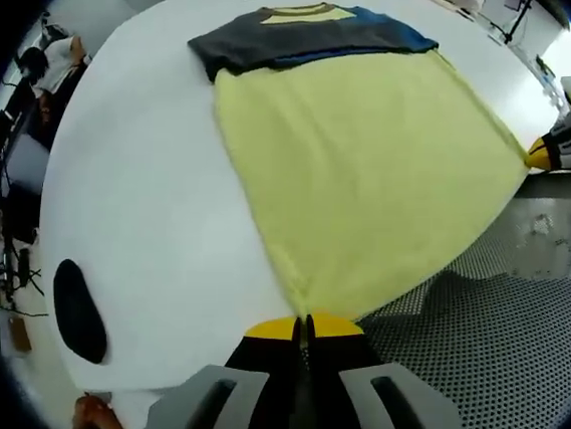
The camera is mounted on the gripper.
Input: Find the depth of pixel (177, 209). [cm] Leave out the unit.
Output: 14.3
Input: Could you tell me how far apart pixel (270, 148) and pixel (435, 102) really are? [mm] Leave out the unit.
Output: 191
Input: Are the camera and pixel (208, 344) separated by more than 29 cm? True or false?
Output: false
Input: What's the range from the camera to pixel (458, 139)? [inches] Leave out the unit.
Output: 6.1
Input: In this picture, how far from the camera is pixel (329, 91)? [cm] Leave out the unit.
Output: 16.9
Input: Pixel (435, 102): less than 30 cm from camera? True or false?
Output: true
